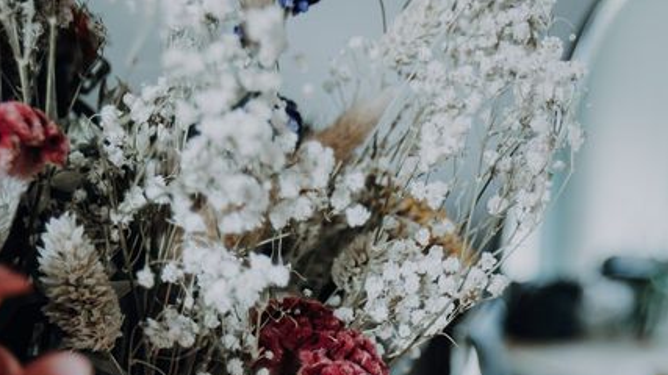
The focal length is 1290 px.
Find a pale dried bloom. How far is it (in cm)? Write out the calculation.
Pixel: (77, 288)
Endpoints: (55, 217), (99, 350)
Size in the image = sqrt((99 - 55)^2 + (350 - 217)^2) = 140 px
True size ≈ 4.2 cm
Distance = focal length * true size / size in the image = 1290 * 4.2 / 140 = 38.7 cm
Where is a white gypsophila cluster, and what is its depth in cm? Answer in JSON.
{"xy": [205, 163], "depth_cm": 37.9}
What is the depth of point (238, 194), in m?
0.376
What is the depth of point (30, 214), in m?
0.426
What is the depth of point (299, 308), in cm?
43.7
